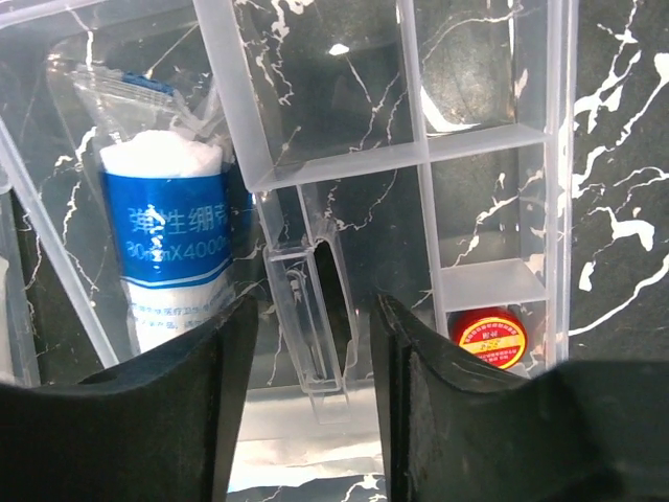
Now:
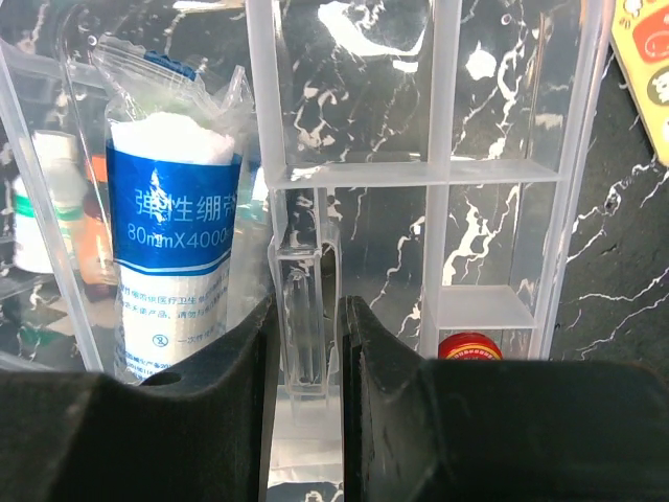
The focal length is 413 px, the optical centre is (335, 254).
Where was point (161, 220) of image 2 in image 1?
moved
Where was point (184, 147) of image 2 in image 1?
moved
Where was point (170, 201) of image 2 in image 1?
moved
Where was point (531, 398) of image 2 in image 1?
on the gripper
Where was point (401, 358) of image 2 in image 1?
on the gripper
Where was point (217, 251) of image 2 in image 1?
moved
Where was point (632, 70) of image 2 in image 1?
out of view
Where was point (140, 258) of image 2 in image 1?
moved
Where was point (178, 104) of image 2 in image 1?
moved
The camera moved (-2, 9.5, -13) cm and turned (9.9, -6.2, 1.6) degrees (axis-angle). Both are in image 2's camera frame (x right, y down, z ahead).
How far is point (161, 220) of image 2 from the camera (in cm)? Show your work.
In image 1: it moved, so can't triangulate
Estimated depth ≈ 10.9 cm
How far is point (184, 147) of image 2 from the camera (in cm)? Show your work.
In image 1: it moved, so can't triangulate
Estimated depth ≈ 10.4 cm
